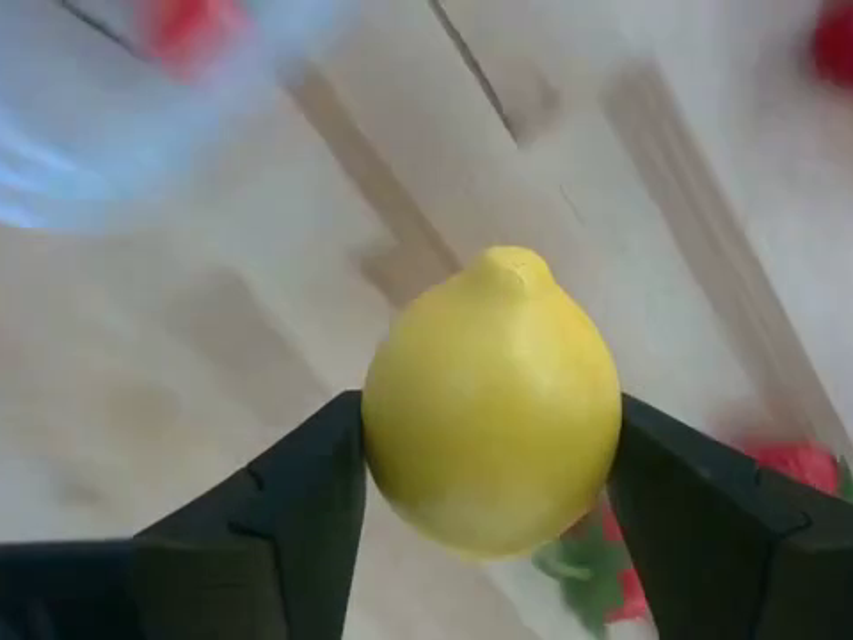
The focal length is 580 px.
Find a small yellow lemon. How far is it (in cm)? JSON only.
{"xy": [491, 390], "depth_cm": 8.6}
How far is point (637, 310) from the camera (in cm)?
18.3
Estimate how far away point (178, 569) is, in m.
0.038
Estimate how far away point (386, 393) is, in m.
0.093
